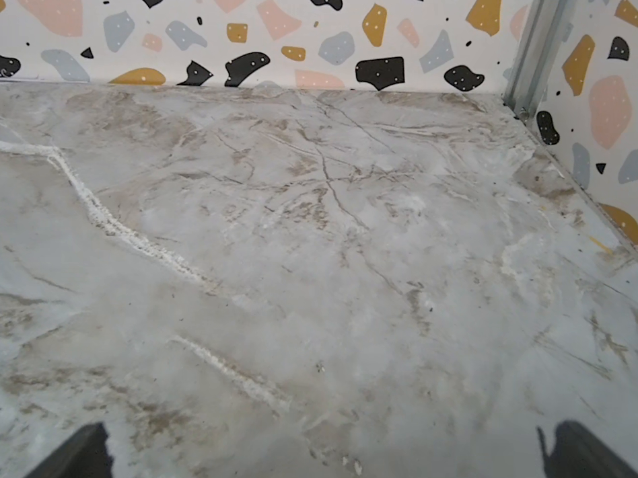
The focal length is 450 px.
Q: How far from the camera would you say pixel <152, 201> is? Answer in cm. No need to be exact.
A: 31cm
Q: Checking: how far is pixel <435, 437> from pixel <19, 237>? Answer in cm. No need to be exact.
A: 26cm
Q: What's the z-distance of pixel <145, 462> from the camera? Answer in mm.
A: 197mm
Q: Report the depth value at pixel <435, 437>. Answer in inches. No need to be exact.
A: 8in
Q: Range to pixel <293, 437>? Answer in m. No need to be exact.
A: 0.21m
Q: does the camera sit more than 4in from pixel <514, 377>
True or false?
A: True
